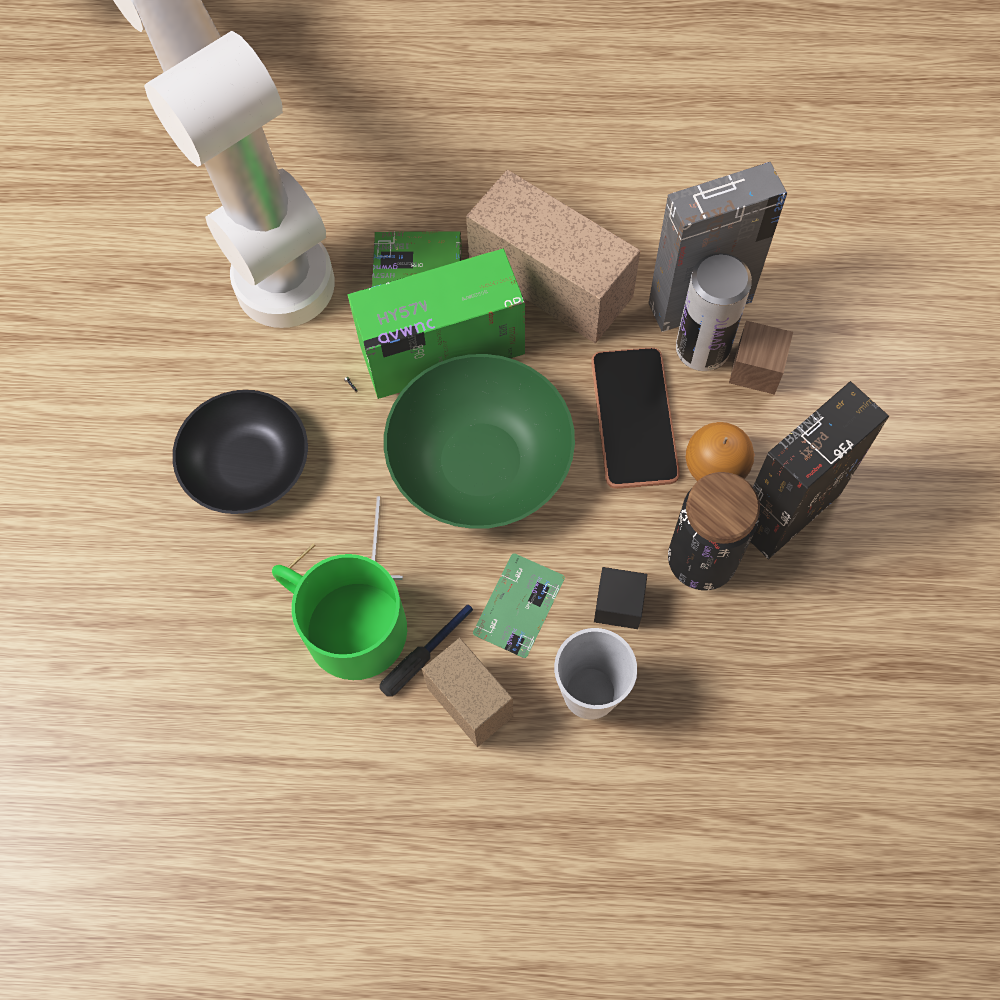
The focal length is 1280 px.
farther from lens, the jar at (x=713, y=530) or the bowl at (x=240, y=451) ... The bowl
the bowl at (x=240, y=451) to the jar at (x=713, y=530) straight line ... 46 centimetres
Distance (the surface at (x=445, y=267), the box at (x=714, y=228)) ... 25 centimetres
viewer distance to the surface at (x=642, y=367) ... 123 centimetres
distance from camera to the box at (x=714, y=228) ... 111 centimetres
